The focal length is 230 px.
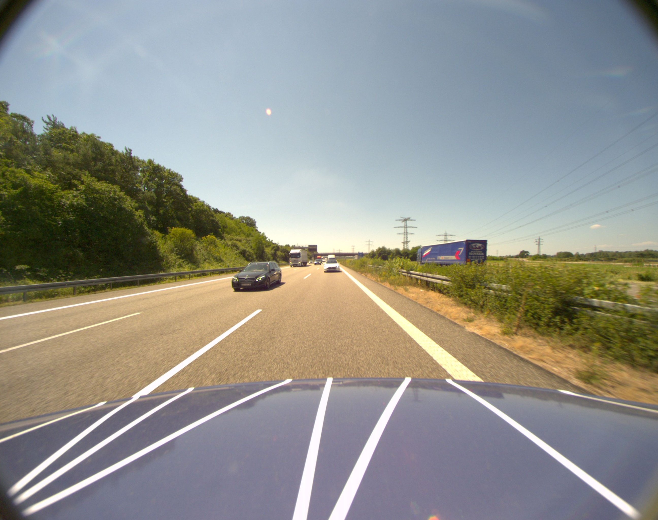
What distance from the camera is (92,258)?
1751 cm

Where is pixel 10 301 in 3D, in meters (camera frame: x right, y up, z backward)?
(-15.35, -1.87, -11.09)

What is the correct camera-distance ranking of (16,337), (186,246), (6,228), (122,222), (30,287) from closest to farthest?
(16,337), (30,287), (6,228), (122,222), (186,246)

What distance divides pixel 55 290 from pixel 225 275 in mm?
16071

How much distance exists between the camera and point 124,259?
19610 millimetres

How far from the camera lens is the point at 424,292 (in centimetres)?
1010

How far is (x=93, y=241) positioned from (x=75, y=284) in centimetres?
646

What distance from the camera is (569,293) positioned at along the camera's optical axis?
3943 millimetres

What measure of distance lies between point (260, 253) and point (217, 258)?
2126cm

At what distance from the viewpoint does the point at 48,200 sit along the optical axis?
50.6 feet

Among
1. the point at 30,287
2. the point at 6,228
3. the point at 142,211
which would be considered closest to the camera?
the point at 30,287

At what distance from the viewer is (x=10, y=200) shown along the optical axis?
13723 millimetres

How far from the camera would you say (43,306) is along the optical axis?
9.68 metres

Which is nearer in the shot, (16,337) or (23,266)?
(16,337)

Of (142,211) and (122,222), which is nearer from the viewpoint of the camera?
(122,222)

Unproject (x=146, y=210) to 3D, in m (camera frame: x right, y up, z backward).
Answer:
(-19.09, 5.42, -23.98)

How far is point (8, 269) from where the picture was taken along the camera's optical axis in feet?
42.6

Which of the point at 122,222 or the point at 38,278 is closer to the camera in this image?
the point at 38,278

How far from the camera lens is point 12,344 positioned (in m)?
5.00

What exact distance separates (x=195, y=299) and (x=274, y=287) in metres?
4.56

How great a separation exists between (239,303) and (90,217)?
710 inches

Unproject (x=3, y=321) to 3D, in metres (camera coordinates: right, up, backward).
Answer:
(-10.18, -1.83, -7.20)

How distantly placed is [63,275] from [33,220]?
3746 millimetres
